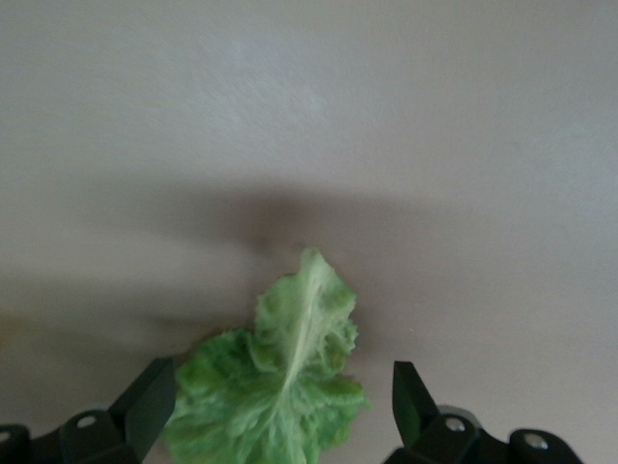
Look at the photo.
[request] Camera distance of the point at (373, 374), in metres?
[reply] Close to 0.240 metres.
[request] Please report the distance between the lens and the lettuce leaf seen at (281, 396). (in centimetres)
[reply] It's about 21.4 centimetres away.
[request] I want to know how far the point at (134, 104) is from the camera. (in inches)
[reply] Looks like 7.6 inches.
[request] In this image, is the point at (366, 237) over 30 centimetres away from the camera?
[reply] no
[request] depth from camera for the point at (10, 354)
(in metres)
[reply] Close to 0.212 metres.
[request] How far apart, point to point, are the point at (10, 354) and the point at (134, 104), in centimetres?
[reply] About 15.9 centimetres, straight-line.
